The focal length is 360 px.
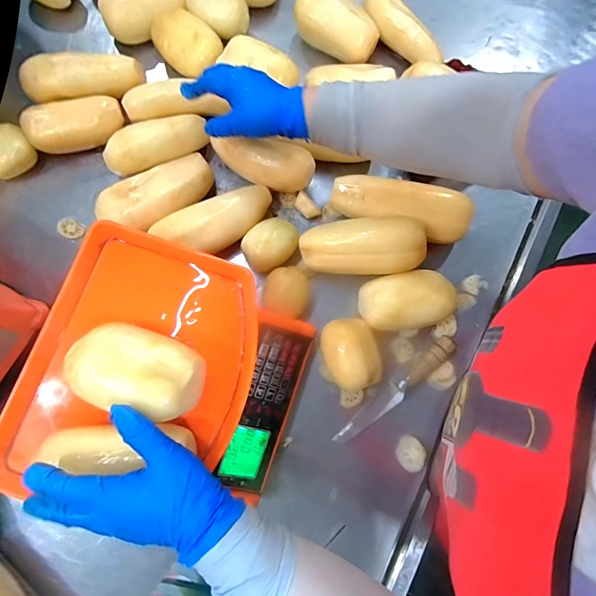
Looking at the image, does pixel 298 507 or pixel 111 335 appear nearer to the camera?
pixel 111 335

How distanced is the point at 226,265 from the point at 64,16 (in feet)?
1.859

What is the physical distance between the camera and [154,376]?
31.5cm

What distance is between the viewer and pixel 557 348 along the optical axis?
21.0cm

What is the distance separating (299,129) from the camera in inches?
15.53

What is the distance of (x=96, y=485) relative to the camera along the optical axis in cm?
28.1

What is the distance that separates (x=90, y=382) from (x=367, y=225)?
1.131ft

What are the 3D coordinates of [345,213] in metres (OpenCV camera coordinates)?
(0.068, -0.121, 0.510)

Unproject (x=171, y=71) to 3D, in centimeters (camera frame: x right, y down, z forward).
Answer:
(-19.8, -35.5, 55.6)

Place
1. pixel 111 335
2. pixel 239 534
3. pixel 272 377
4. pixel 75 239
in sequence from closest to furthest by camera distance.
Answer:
pixel 239 534 < pixel 111 335 < pixel 272 377 < pixel 75 239

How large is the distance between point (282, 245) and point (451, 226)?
23.2cm

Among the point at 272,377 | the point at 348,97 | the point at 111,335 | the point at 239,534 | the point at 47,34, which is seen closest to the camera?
the point at 239,534

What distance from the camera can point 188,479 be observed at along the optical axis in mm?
283

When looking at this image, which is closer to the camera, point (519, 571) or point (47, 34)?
point (519, 571)

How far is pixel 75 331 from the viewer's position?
37.6 cm

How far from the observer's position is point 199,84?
1.425 feet

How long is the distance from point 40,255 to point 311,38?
52.8cm

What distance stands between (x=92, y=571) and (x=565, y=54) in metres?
1.040

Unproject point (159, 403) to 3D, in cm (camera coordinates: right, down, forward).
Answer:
(-12.1, 9.2, 30.9)

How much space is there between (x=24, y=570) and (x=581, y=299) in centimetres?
63.7

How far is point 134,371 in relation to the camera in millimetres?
313

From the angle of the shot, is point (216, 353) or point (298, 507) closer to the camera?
point (216, 353)

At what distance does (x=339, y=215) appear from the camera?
524 mm
